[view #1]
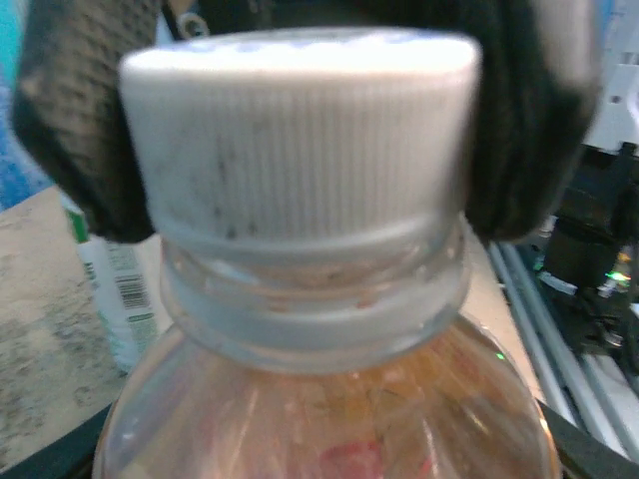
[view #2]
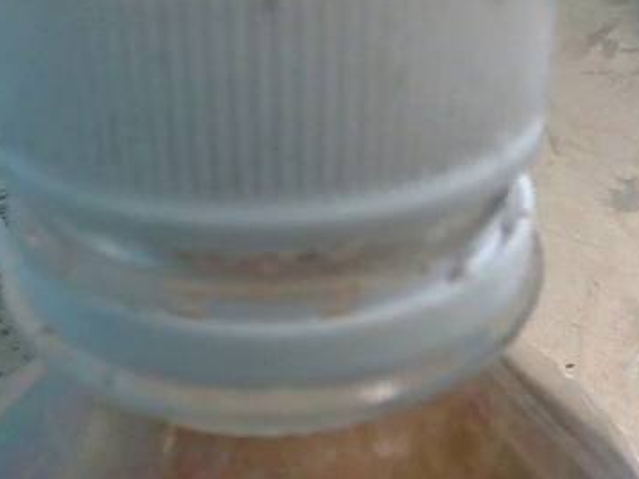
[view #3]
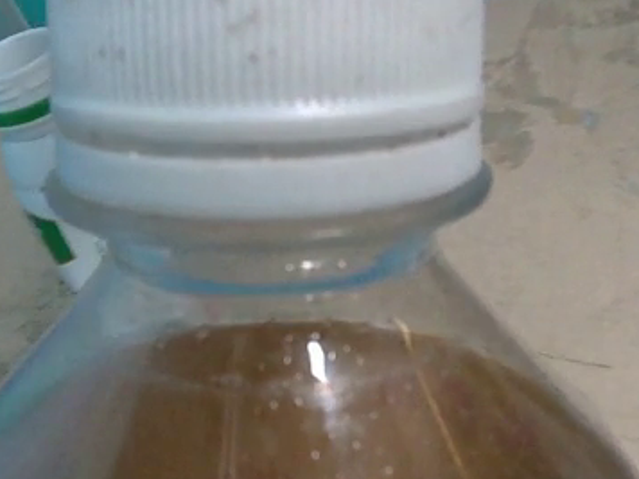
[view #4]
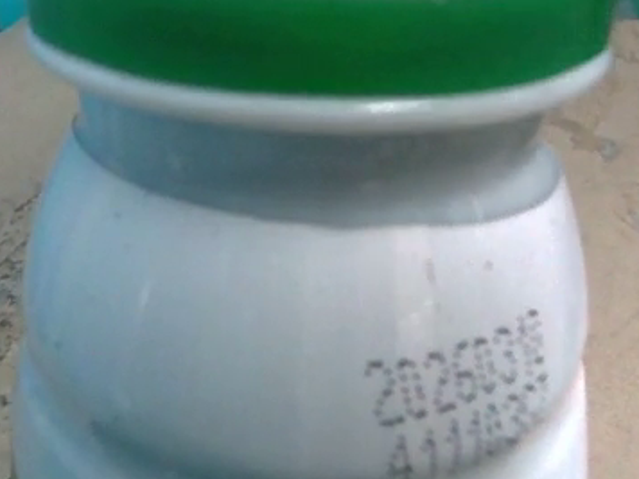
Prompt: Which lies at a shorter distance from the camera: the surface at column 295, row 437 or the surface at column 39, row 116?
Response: The surface at column 295, row 437.

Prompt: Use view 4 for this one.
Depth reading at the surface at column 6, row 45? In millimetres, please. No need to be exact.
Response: 667 mm.

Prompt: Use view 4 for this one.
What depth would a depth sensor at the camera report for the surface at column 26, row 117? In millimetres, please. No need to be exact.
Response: 531 mm.

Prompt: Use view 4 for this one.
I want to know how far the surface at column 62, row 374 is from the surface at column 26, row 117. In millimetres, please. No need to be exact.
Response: 531 mm.

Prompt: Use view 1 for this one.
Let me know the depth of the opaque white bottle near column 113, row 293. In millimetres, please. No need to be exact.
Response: 270 mm.

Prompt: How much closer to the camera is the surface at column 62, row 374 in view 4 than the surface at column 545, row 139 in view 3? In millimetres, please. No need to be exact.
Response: 384 mm.

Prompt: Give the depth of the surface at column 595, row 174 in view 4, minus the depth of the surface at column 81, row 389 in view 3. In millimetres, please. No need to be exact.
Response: 318 mm.

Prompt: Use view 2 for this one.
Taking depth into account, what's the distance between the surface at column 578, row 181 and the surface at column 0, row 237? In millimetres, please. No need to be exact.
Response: 263 mm.

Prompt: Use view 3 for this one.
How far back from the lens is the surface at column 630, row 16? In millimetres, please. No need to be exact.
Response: 510 mm.

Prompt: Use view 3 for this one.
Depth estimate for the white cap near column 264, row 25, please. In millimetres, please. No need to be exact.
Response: 51 mm.

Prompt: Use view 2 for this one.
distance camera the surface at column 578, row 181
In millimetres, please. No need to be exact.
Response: 343 mm.

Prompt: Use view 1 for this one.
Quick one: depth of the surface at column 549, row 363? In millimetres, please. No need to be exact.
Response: 327 mm.

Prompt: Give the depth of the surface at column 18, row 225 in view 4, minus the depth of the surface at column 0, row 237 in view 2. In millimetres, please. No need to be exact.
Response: 140 mm.

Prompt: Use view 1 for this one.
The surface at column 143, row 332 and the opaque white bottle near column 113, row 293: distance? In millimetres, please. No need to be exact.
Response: 40 mm.

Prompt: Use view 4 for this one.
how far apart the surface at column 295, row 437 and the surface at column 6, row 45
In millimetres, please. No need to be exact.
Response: 719 mm.

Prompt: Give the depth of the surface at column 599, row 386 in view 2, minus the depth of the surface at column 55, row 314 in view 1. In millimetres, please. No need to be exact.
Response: -113 mm.

